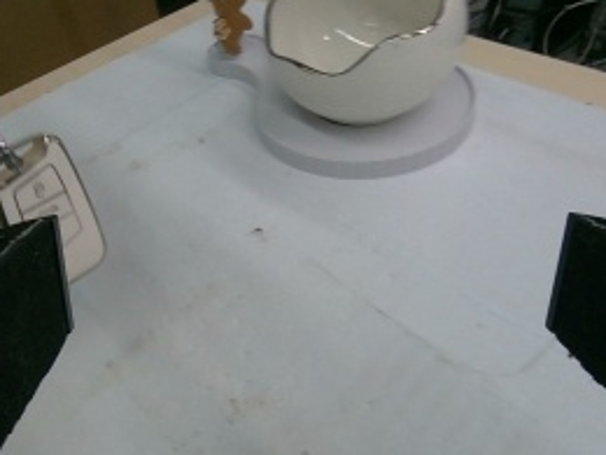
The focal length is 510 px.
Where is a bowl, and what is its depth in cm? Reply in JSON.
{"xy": [364, 22], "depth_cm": 39.0}
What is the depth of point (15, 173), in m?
0.190
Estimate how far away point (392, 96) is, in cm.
32.2
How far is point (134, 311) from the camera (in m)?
0.294
